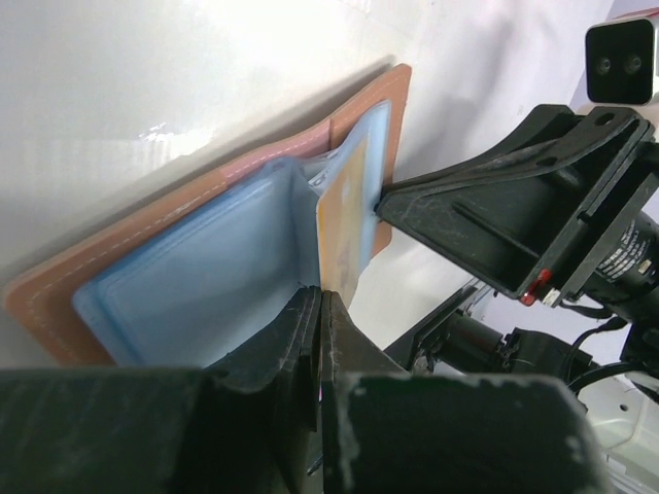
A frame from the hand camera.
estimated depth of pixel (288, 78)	12.6 cm
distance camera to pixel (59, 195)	8.7 cm
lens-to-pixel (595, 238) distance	19.1 cm
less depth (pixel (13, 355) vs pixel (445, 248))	Pixel (13, 355)
